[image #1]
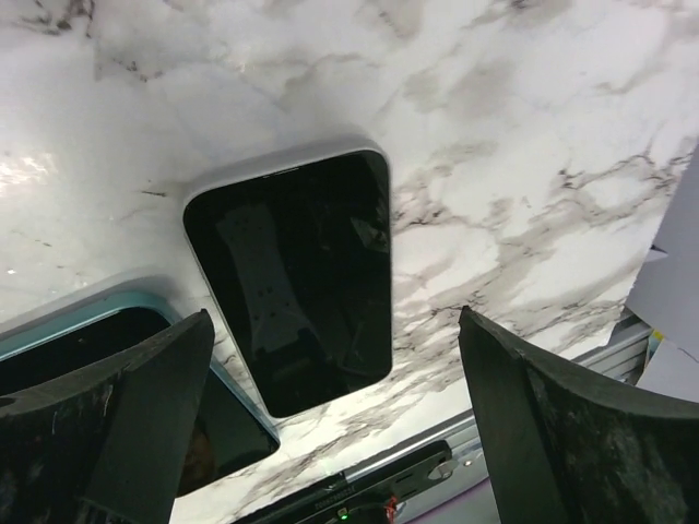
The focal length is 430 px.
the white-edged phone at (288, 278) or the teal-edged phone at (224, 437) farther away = The teal-edged phone.
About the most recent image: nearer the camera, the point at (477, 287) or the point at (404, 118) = The point at (404, 118).
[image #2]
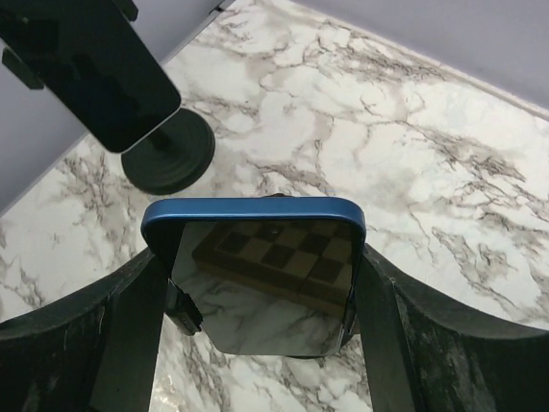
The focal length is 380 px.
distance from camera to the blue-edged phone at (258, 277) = 14.2cm.
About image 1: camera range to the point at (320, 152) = 14.5cm.
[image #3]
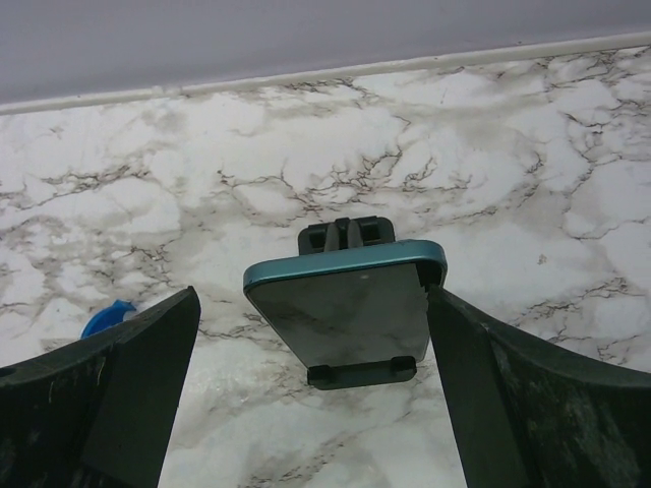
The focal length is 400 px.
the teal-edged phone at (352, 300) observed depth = 15.4cm.
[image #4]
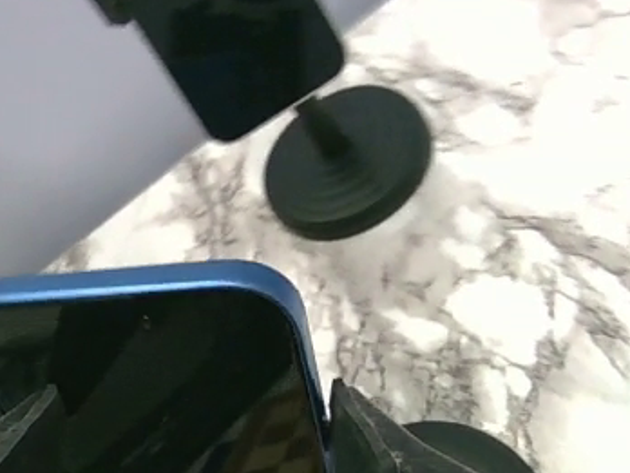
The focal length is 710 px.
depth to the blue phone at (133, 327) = 13.2cm.
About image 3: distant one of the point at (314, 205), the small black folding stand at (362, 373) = The point at (314, 205).
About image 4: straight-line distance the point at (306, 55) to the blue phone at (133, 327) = 20.6cm.
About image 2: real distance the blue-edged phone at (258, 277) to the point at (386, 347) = 5.6cm.
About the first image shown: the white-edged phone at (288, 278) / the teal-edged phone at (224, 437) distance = 10.4cm.
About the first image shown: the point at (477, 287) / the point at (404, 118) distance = 11.5cm.
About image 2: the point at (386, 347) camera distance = 10.1cm.
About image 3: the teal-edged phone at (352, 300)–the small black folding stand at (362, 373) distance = 11.7cm.
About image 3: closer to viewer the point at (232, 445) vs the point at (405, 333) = The point at (405, 333).
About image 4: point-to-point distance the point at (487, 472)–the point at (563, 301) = 9.4cm.
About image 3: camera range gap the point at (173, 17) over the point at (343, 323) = 11.6cm.
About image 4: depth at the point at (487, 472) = 31.7cm.
